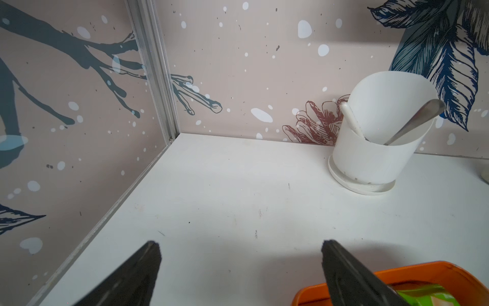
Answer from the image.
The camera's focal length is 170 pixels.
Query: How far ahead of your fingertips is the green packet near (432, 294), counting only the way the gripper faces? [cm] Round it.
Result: 3 centimetres
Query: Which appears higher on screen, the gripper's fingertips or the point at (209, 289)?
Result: The gripper's fingertips
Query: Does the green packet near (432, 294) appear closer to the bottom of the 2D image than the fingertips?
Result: Yes
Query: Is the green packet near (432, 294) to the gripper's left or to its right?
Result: Right
